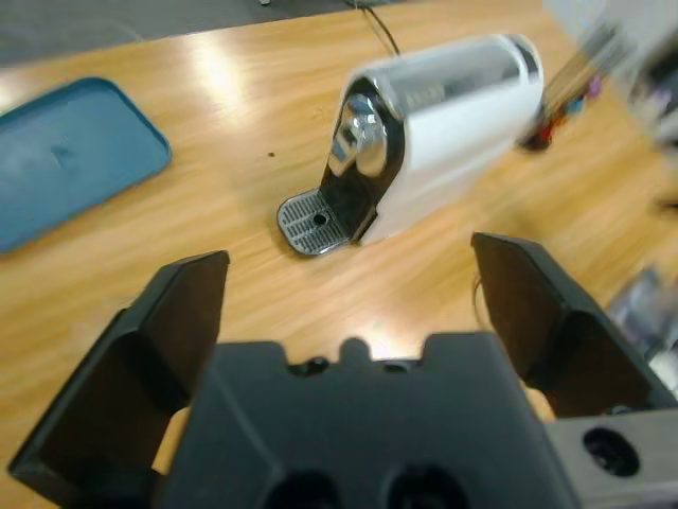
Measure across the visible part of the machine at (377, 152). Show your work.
True size ≈ 32.6 cm
Opposite edges: (276, 215), (537, 53)
Apparent size = sqrt((537 - 276)^2 + (215 - 53)^2) = 307 px
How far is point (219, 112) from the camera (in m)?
0.442
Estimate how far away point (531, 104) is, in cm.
31.2
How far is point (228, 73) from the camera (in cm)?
46.7
